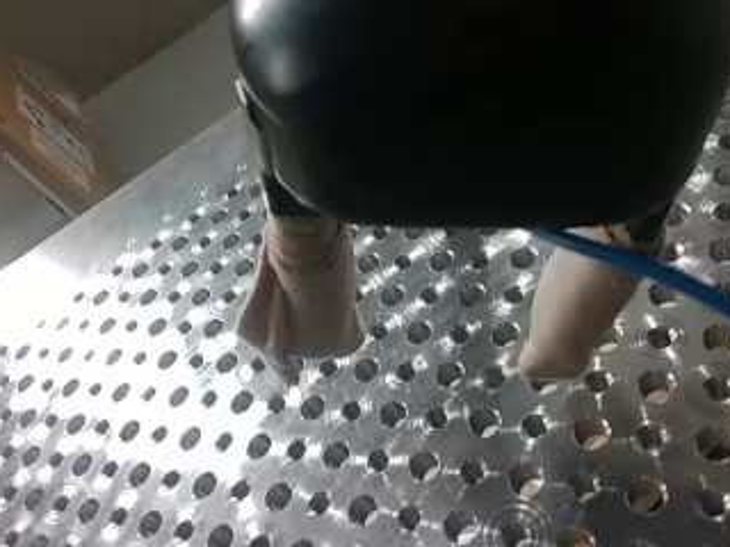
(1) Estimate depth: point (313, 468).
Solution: 7.8 in from the camera.
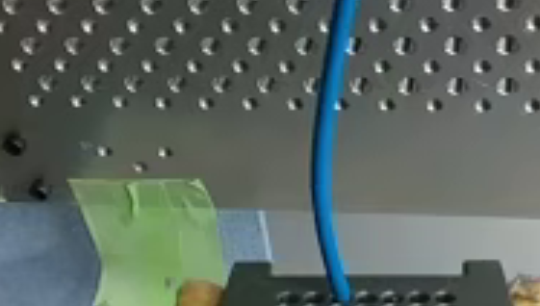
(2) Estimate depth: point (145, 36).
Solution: 14.3 in from the camera.
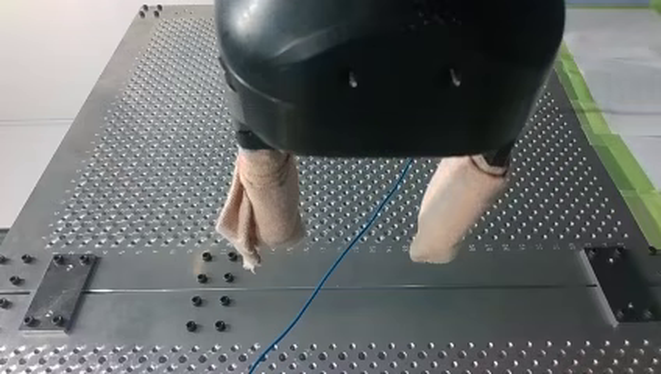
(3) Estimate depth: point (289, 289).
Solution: 21.2 in from the camera.
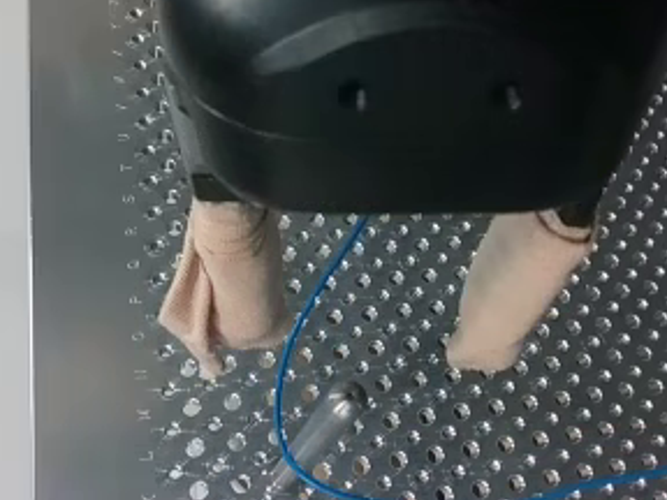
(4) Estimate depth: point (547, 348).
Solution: 15.7 in from the camera.
